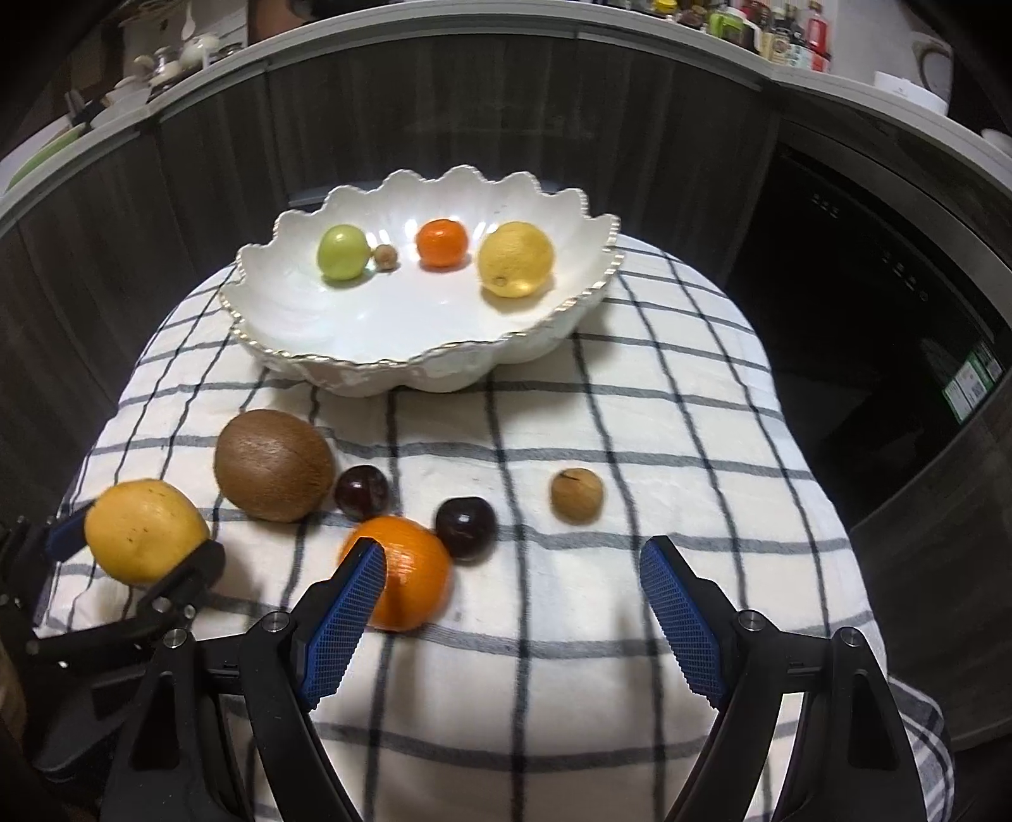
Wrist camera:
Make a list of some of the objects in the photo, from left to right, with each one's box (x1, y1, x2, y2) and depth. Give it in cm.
1. brown kiwi: [214, 409, 335, 522], 15.0 cm
2. white scalloped bowl: [219, 166, 622, 396], 26.2 cm
3. dark red cherry: [334, 464, 390, 522], 16.8 cm
4. orange fruit: [338, 515, 452, 632], 13.7 cm
5. orange fruit: [416, 219, 469, 268], 28.6 cm
6. dark red cherry: [433, 497, 497, 561], 16.4 cm

